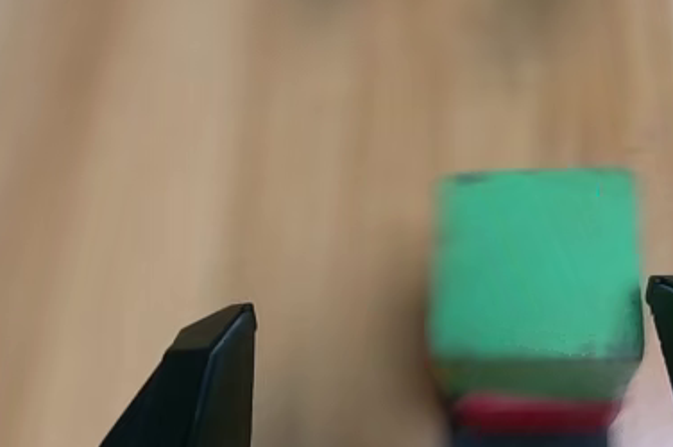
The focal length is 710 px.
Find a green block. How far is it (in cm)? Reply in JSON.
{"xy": [536, 286], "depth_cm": 15.0}
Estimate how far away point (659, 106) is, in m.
0.23
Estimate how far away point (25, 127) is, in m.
0.27
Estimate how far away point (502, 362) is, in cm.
14.8
